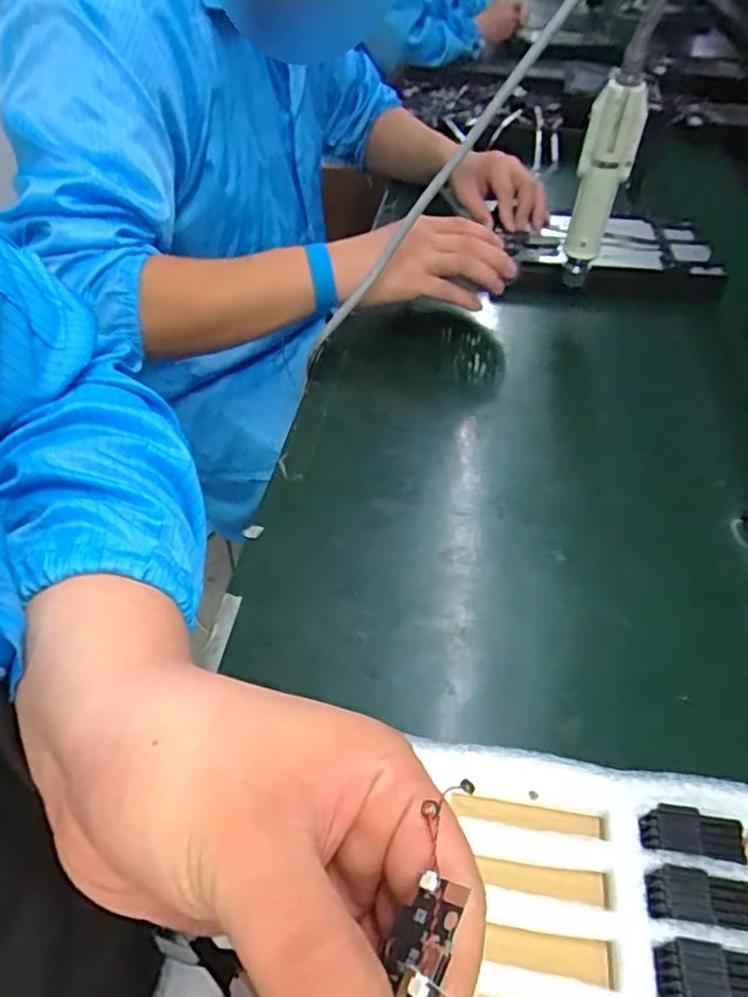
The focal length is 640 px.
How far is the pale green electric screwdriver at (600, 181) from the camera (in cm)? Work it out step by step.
Edge pixels: (626, 84), (582, 260)
Physical span parallel to the image plane ≈ 16.6 cm
Span in pixels = √((626 − 582)² + (260 − 84)²) = 181 px
Distance = focal length × physical span ÷ span in pixels = 640 × 16.6 ÷ 181 = 58.7 cm
